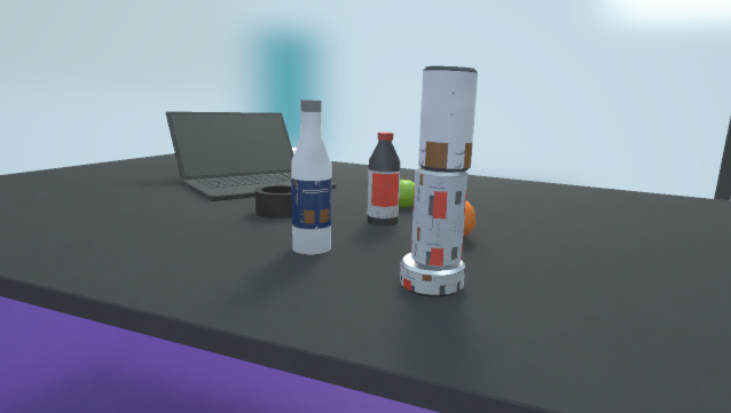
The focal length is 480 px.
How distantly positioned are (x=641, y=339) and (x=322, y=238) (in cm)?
45.4

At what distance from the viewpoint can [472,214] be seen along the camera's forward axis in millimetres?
805

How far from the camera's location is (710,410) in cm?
37.2

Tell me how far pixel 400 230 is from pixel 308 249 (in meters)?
0.21

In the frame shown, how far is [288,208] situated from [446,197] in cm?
45.1

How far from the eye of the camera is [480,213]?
1.02m

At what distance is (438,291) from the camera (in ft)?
1.92

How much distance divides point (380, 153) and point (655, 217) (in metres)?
0.65

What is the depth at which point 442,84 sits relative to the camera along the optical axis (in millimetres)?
541

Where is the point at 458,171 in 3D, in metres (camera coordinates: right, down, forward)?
(0.113, -0.043, 0.567)

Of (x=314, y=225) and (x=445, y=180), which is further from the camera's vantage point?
(x=314, y=225)

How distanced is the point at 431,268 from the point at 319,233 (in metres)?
0.21

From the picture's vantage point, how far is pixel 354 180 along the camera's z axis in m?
1.37

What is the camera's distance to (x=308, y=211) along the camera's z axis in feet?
2.38

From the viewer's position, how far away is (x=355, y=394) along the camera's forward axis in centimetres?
178.7

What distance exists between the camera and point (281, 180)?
4.171 feet

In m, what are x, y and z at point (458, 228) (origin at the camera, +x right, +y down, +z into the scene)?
(0.116, 0.027, 0.584)

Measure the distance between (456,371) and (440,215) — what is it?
7.84 inches

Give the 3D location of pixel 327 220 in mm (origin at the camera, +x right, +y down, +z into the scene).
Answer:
(-58, 21, 744)
